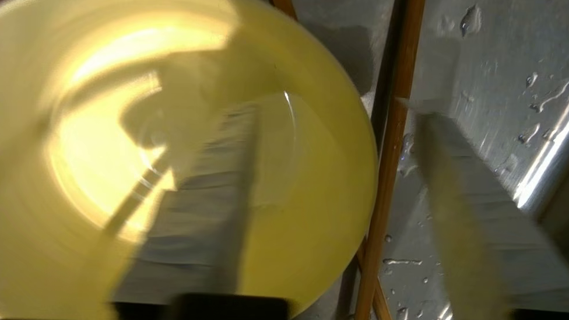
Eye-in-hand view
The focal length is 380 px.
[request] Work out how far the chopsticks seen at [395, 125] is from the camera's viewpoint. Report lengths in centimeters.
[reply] 15.1 cm
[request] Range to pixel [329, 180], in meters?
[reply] 0.137 m
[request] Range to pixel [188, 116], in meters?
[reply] 0.140 m
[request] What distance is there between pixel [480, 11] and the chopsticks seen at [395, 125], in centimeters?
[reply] 5.6 cm
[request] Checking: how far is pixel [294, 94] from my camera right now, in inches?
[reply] 5.4 in
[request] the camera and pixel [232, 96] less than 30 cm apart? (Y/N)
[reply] Y
